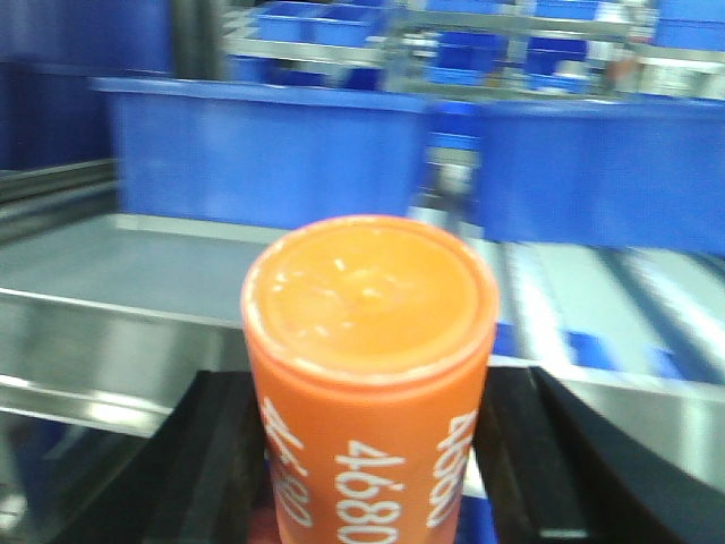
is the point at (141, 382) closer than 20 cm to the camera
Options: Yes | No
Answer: No
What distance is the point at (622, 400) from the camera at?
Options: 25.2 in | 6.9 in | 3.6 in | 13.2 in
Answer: 13.2 in
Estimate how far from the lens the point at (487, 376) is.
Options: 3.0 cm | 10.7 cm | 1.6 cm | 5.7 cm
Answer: 10.7 cm
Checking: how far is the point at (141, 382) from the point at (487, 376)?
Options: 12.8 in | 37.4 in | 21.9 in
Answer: 12.8 in
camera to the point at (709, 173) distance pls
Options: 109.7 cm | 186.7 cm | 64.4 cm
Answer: 64.4 cm
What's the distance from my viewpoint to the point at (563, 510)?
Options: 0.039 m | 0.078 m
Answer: 0.078 m
